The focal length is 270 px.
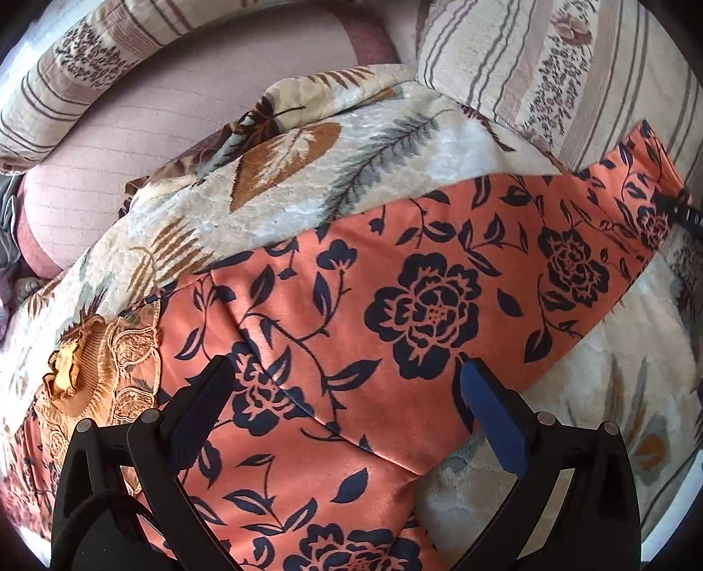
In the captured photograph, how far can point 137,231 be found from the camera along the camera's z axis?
25.7 cm

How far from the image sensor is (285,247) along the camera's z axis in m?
0.198

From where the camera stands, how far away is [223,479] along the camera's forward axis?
11.3 centimetres

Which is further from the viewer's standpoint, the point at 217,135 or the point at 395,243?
the point at 217,135

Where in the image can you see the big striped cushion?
(572, 63)

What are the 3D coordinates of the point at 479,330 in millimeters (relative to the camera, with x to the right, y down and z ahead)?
(78, 27, 153)

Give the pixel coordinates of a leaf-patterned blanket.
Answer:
(305, 165)

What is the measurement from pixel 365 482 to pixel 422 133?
0.326 meters

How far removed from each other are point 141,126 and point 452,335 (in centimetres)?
44.4

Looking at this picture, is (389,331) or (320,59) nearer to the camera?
(389,331)

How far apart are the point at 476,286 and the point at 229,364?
0.493 ft

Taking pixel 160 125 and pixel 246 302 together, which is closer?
pixel 246 302

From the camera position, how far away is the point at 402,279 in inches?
6.89

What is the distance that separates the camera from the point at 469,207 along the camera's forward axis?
18.6 cm

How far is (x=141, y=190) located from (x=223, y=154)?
0.136 m

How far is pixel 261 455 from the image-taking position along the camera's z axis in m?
0.123

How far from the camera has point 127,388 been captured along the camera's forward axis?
0.154m

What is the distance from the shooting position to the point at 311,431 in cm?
13.0

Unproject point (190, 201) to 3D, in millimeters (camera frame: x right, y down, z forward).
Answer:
(-182, -96, 261)

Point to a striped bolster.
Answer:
(85,63)
